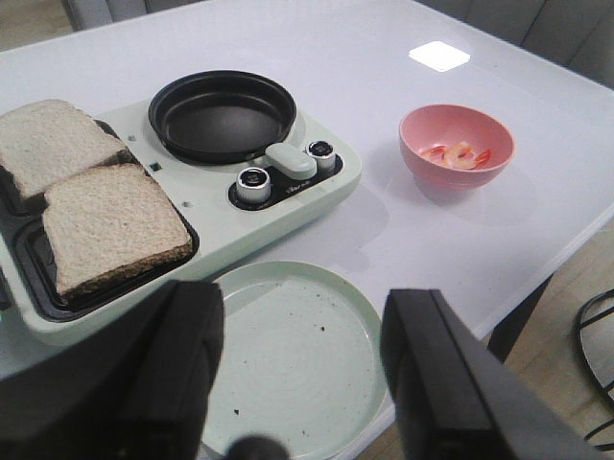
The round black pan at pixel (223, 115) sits 573 mm from the camera.
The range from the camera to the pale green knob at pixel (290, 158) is 453 mm.
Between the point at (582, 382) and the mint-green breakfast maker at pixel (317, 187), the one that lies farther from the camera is the point at (582, 382).
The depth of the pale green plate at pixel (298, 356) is 409 mm.
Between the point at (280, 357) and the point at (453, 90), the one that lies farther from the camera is the point at (453, 90).
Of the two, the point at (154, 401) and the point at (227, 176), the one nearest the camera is the point at (154, 401).
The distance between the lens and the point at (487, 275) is 489 mm.
